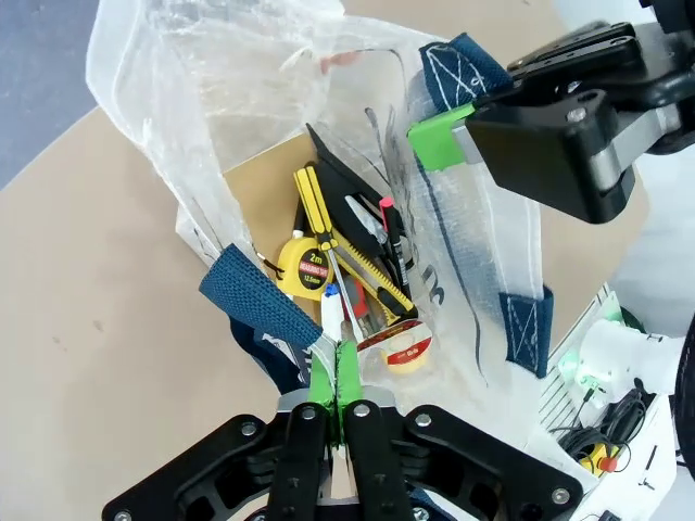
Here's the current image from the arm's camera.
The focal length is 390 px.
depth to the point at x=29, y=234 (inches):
12.4
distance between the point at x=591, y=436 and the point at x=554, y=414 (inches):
5.5
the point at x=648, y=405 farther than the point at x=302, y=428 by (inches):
28.1
